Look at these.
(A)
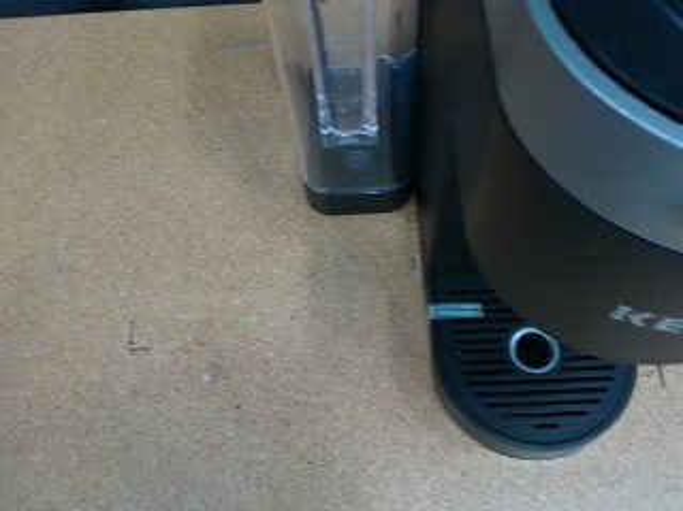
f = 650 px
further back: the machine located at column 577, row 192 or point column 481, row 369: point column 481, row 369
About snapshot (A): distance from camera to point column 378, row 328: 43cm
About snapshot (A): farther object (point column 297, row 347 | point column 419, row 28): point column 297, row 347
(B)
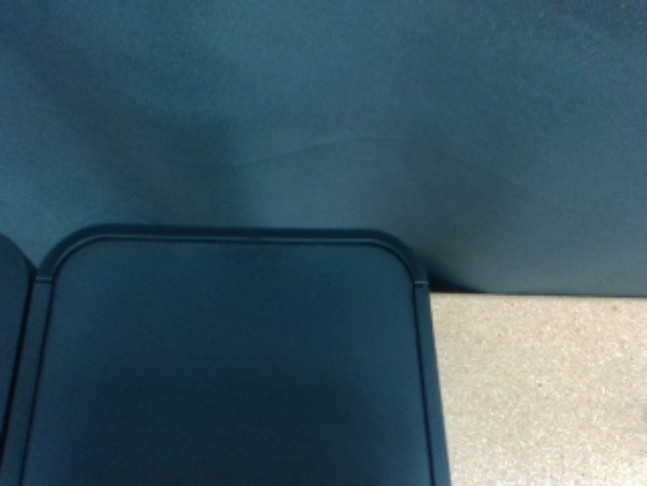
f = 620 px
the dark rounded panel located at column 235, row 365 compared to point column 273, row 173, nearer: the dark rounded panel located at column 235, row 365
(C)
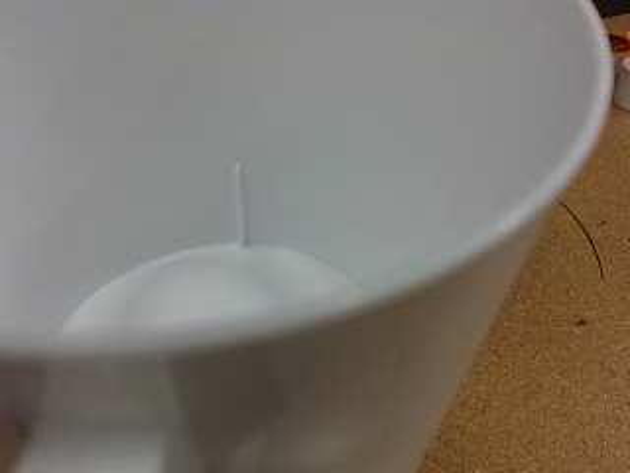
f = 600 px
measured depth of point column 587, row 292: 45cm
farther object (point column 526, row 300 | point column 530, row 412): point column 526, row 300
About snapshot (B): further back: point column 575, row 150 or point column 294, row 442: point column 575, row 150
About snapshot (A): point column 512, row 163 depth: 17cm
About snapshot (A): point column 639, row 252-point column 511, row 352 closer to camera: point column 639, row 252
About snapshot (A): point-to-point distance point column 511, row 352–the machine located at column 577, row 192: 25cm
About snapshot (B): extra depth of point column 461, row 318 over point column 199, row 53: 26cm
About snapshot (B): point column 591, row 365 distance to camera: 52cm
